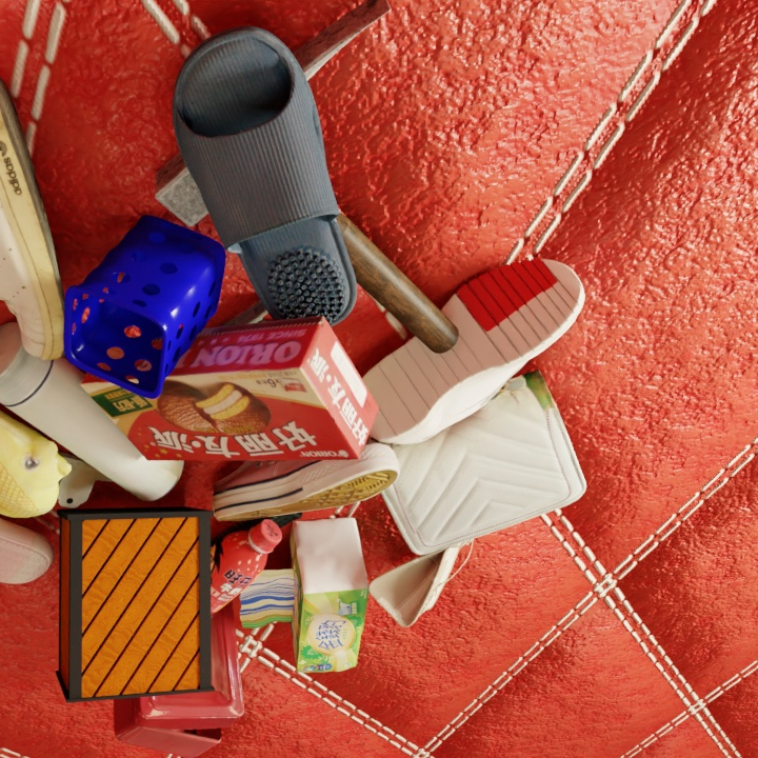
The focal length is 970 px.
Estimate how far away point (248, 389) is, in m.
0.797
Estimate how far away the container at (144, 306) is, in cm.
75.9
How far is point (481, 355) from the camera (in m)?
0.868
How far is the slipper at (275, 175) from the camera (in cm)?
69.7
